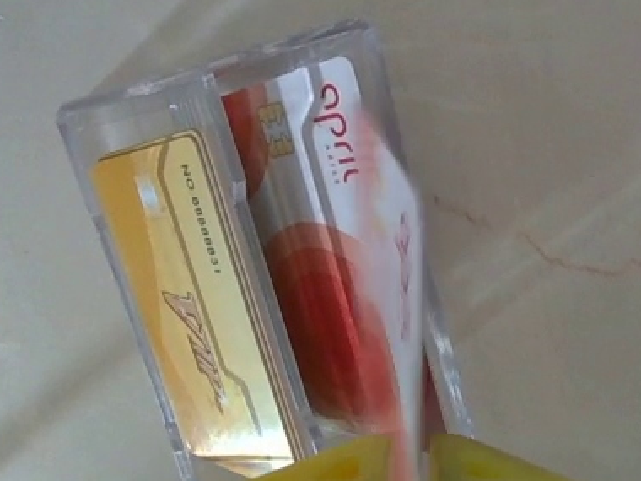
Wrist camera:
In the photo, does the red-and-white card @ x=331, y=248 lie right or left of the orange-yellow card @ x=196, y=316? right
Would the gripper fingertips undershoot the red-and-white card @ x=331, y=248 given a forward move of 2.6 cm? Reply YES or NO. YES
